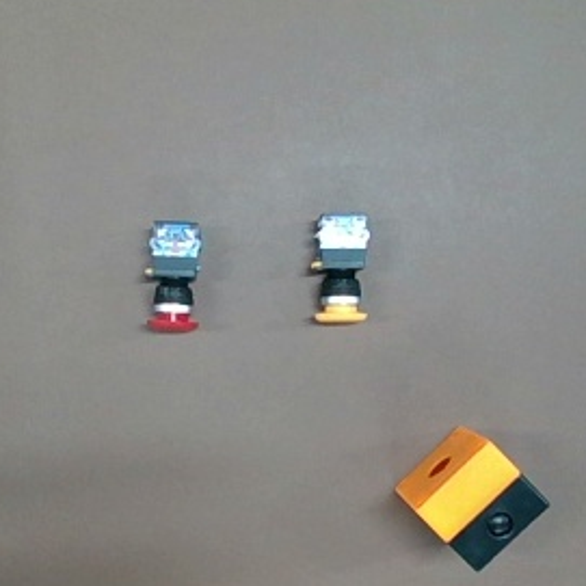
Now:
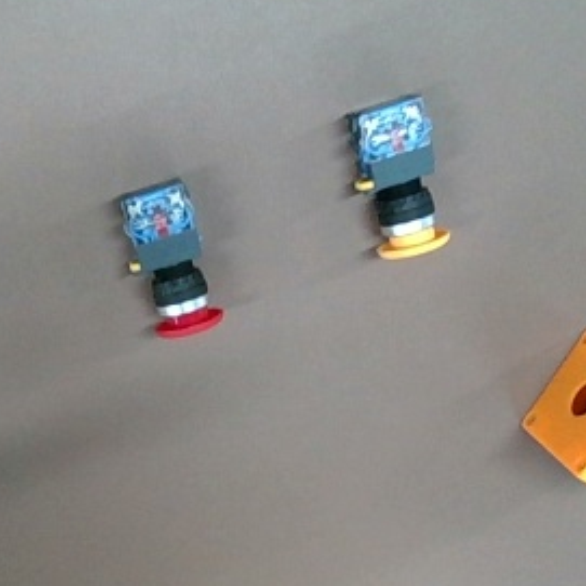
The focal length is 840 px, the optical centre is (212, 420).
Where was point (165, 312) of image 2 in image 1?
[158, 308]
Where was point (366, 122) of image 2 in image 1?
[326, 221]
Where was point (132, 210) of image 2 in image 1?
[159, 232]
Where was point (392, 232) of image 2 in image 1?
[327, 301]
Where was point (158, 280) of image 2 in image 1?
[161, 285]
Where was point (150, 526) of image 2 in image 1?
[95, 477]
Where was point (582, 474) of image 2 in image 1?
[419, 510]
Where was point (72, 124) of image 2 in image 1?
[138, 170]
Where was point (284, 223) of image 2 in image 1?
[258, 280]
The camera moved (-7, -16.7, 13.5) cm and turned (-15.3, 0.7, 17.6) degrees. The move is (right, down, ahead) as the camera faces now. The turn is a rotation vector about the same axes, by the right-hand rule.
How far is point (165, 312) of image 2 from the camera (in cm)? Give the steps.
Same point in image 1: (158, 308)
Lens distortion: small
Corrected for the turn = (158, 308) rotated by (15.3, -0.7, -17.6) degrees = (74, 95)
Disparity in y = 95 - 312 = -217 px
Pixels from centre = 95 - 420 = -325 px
Depth = (focal length * move down - pixels from centre * move ahead) / disparity = (840 * (-16.7) - (-325) * 13.5) / (-217) = (-14028 - (-4387.5)) / (-217) = -9640.5 / (-217) = 44.4 cm
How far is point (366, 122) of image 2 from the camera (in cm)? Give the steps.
Same point in image 1: (326, 221)
Lens distortion: small
Corrected for the turn = (326, 221) rotated by (15.3, -0.7, -17.6) degrees = (218, -62)
Disparity in y = -62 - 122 = -184 px
Pixels from centre = -62 - 420 = -482 px
Depth = (focal length * move down - pixels from centre * move ahead) / disparity = (840 * (-16.7) - (-482) * 13.5) / (-184) = (-14028 - (-6507)) / (-184) = -7521 / (-184) = 40.9 cm
